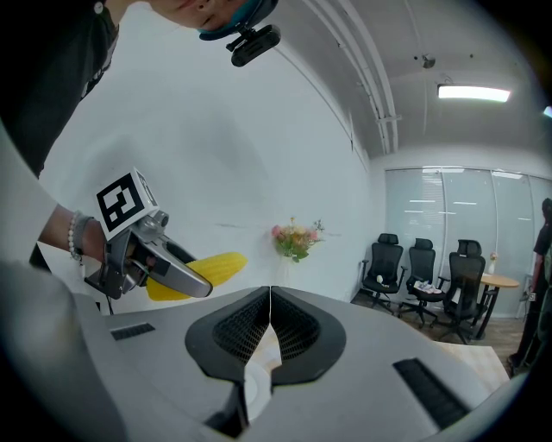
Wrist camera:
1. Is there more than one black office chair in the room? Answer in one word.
Yes
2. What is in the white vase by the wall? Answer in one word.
Flowers
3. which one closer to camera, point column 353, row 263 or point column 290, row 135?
Point column 290, row 135.
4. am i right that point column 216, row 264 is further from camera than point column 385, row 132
No.
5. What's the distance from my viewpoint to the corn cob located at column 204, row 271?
16 cm.
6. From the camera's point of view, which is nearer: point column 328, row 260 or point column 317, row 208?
Point column 317, row 208.
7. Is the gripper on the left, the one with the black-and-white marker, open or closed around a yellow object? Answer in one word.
Closed
